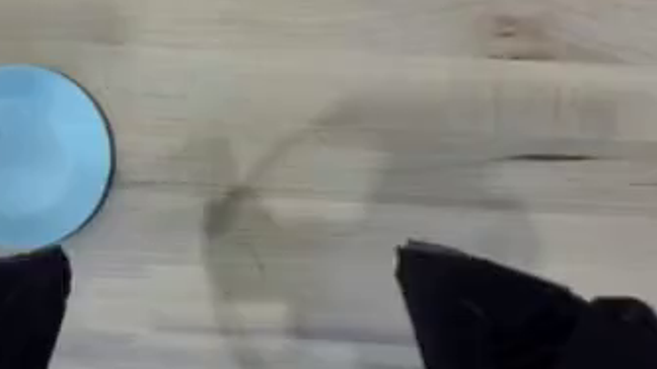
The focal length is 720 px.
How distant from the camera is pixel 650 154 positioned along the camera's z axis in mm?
466

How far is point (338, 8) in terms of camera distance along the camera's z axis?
450mm

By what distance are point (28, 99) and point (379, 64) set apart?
21.9 centimetres

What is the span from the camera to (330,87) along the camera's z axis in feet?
1.480

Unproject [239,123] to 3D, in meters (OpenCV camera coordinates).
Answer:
(-0.056, -0.038, 0.447)

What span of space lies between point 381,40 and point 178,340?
22.6 cm

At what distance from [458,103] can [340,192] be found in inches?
3.52

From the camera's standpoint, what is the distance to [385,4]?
0.452m

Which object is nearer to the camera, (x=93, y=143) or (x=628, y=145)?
(x=93, y=143)

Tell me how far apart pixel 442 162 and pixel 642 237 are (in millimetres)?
128

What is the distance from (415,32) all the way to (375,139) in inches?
2.70

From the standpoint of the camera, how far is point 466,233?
45.9 centimetres

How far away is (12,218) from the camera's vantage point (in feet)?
1.421

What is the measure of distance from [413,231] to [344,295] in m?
0.058

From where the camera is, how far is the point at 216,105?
446mm

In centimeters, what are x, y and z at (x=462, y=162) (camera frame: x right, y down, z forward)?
(8.0, -1.3, 45.8)

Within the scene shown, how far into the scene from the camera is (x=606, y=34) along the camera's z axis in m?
0.462

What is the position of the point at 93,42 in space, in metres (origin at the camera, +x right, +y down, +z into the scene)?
(-0.147, -0.089, 0.439)

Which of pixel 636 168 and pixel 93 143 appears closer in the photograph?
pixel 93 143

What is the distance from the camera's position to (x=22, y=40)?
0.436 m
